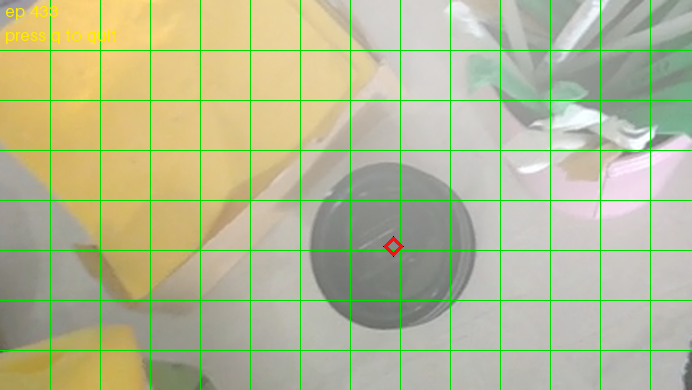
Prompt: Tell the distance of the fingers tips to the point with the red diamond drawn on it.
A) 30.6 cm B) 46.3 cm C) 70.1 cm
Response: A)

